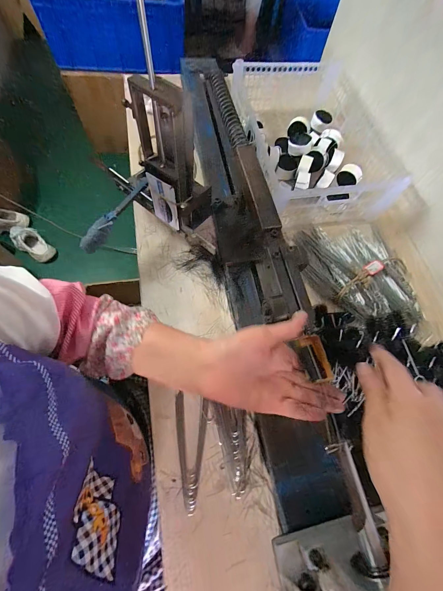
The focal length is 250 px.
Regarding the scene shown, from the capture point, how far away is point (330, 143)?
22.34 inches

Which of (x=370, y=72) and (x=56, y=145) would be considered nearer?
(x=370, y=72)

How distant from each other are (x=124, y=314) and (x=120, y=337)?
29 mm

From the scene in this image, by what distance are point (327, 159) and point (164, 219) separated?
16.10 inches

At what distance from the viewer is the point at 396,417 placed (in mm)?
189

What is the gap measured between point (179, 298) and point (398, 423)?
0.355 metres

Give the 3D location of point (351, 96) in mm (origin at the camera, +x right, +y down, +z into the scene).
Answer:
(302, -463, 577)

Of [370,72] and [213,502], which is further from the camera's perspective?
[370,72]

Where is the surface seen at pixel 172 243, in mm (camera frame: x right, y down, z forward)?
(-99, -105, 503)

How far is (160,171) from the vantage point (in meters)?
0.340

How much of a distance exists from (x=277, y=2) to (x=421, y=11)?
4.458ft

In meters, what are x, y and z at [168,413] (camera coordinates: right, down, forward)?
(-0.084, 0.184, 0.389)

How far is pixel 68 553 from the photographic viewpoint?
166mm

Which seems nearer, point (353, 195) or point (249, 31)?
point (353, 195)

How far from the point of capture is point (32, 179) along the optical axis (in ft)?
3.711

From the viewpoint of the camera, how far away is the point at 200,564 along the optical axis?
1.059 ft

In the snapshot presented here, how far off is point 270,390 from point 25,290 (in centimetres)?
26.7

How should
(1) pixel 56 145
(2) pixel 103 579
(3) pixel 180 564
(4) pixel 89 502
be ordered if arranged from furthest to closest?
1. (1) pixel 56 145
2. (3) pixel 180 564
3. (4) pixel 89 502
4. (2) pixel 103 579

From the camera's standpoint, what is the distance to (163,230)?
1.677ft

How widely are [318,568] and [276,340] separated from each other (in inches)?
9.03

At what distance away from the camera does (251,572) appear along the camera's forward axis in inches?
12.77

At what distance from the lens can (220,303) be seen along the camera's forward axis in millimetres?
464

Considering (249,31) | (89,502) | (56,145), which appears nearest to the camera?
(89,502)
